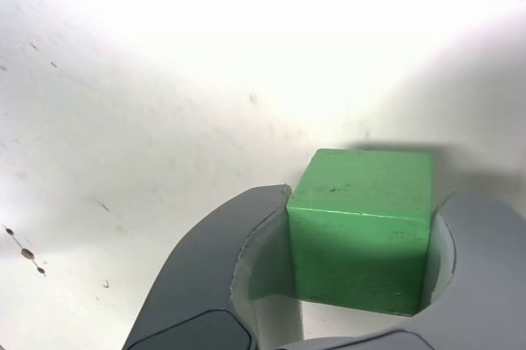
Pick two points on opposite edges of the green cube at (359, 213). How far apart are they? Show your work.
Real size ~ 5.3 cm
Edge pixels: (357, 308), (362, 150)
Apparent size = sqrt((362 - 357)**2 + (308 - 150)**2) = 158 px
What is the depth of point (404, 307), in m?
0.111
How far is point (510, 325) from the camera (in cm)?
6.1
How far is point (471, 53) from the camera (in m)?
0.135
